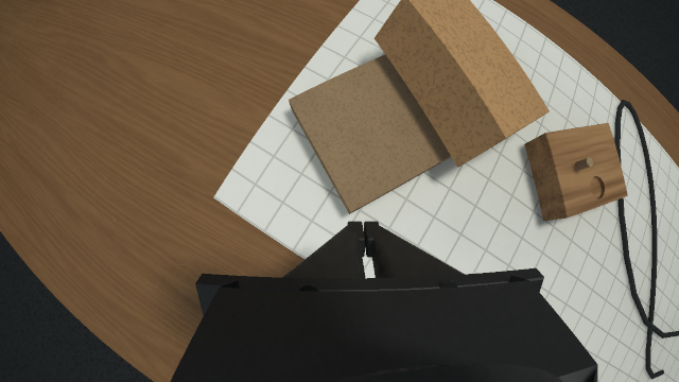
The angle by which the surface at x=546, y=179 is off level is 90 degrees.
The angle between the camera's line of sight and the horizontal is 81 degrees.
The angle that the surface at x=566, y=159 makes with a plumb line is 90 degrees.
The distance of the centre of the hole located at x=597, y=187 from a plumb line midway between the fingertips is 19 centimeters.
